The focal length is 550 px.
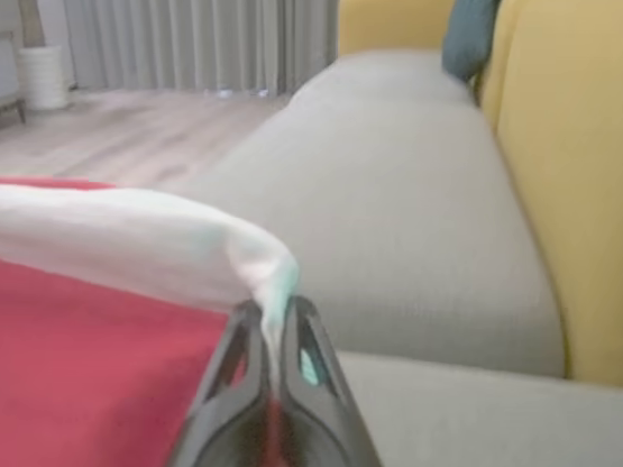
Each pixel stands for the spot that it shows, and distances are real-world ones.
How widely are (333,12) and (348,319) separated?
3.357 meters

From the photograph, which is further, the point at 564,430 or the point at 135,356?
the point at 564,430

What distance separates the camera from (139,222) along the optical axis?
12.2 cm

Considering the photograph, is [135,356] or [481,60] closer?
[135,356]

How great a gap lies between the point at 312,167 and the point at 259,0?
3035mm

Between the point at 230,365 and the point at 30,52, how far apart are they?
3.594 metres

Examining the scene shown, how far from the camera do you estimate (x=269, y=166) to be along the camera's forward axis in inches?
37.84

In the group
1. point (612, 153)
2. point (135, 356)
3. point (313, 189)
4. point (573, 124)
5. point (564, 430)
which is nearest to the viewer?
point (135, 356)

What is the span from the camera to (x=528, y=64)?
45.46 inches

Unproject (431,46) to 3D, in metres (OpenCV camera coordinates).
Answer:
(0.550, -0.862, 2.665)

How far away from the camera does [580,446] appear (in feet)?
1.155

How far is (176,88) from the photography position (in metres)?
3.949

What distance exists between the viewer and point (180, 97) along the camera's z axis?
146.48 inches

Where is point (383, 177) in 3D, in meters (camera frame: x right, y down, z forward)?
(0.112, -0.087, 0.891)

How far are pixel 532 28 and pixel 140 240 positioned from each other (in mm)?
1215

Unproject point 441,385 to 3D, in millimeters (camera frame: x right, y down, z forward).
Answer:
(97, 115, 416)

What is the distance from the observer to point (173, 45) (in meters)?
3.837

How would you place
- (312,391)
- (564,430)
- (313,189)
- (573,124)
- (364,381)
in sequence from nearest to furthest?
(312,391) < (564,430) < (364,381) < (573,124) < (313,189)

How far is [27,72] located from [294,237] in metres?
3.118

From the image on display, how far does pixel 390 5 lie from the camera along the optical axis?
2667 millimetres

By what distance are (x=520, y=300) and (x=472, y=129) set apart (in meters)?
0.724

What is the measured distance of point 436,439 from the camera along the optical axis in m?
0.352

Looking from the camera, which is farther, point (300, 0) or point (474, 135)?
point (300, 0)
